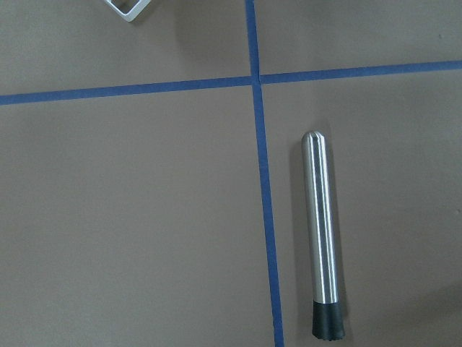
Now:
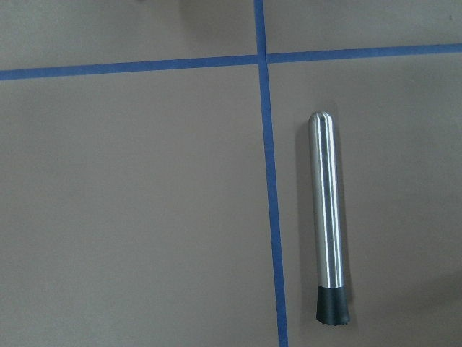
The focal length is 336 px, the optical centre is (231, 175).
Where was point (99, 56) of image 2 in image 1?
[98, 79]
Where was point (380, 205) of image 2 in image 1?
[373, 221]
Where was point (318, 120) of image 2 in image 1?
[311, 139]
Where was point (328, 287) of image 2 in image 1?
[323, 303]
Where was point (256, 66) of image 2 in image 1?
[250, 87]
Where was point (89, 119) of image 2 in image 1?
[88, 141]
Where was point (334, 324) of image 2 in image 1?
[329, 339]
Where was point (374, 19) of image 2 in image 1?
[364, 39]
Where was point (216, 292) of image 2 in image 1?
[213, 308]
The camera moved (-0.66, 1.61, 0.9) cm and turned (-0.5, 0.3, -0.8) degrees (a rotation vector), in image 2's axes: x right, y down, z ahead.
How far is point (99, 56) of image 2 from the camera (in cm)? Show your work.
In image 1: (98, 79)
Lens distortion: small
With the camera's turn undone = (98, 79) rotated by (0.5, -0.3, 0.8) degrees = (97, 74)
Disparity in y = 74 − 56 = 18 px
Pixels from centre = 74 − 175 = -101 px
Depth = (focal length × move down − pixels from centre × move ahead) / disparity = (336 × 1.61 − (-101) × 0.9) / 18 = (540.96 − (-90.9)) / 18 = 631.86 / 18 = 35.1 cm
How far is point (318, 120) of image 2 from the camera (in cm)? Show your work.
In image 1: (311, 139)
Lens distortion: small
With the camera's turn undone = (311, 139) rotated by (0.5, -0.3, 0.8) degrees = (310, 137)
Disparity in y = 137 − 120 = 17 px
Pixels from centre = 137 − 175 = -38 px
Depth = (focal length × move down − pixels from centre × move ahead) / disparity = (336 × 1.61 − (-38) × 0.9) / 17 = (540.96 − (-34.2)) / 17 = 575.16 / 17 = 33.8 cm
